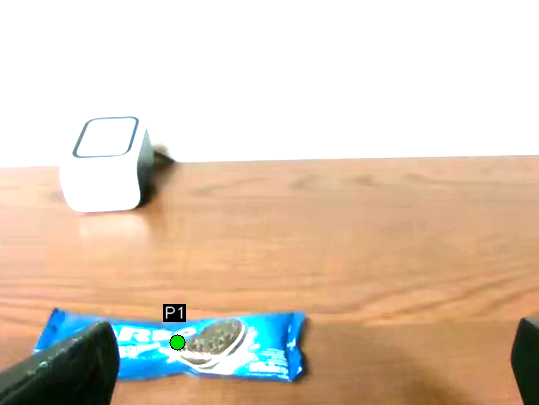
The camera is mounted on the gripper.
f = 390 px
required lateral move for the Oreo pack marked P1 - Left
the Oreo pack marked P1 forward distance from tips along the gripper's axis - 0.14 m
